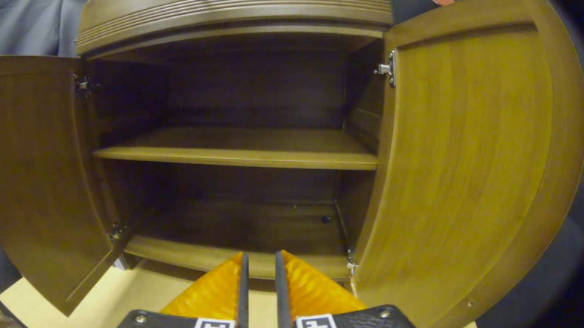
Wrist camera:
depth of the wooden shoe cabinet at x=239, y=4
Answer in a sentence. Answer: Looking through the camera, the wooden shoe cabinet at x=239, y=4 is about 9.8 inches away.
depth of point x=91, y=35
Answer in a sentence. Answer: Looking through the camera, point x=91, y=35 is about 9.6 inches away.
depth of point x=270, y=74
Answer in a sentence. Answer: Looking through the camera, point x=270, y=74 is about 21.8 inches away.
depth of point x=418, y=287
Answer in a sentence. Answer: Looking through the camera, point x=418, y=287 is about 7.9 inches away.
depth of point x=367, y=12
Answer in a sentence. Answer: Looking through the camera, point x=367, y=12 is about 9.9 inches away.
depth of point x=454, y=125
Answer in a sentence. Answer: Looking through the camera, point x=454, y=125 is about 6.9 inches away.
